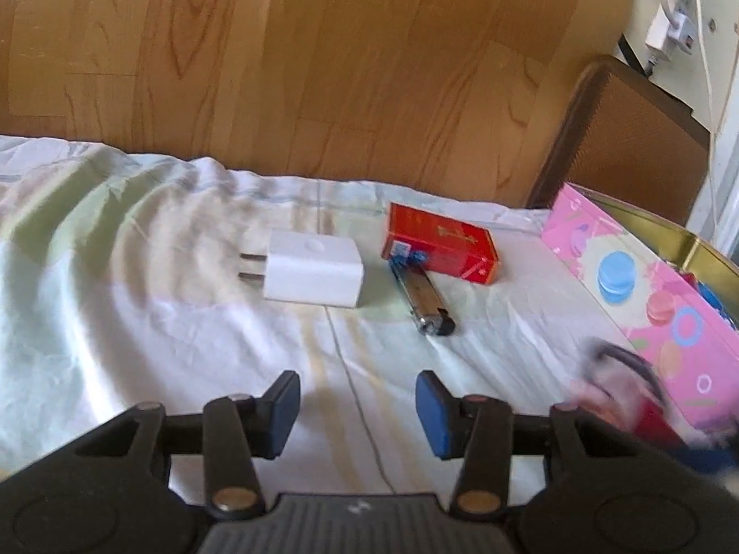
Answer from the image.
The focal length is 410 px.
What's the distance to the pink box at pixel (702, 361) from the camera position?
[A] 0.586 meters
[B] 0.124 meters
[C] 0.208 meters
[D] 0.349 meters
C

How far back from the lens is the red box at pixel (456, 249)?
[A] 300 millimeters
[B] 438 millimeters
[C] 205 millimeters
A

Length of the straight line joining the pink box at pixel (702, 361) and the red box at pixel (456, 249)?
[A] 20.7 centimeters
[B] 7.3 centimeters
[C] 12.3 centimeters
A

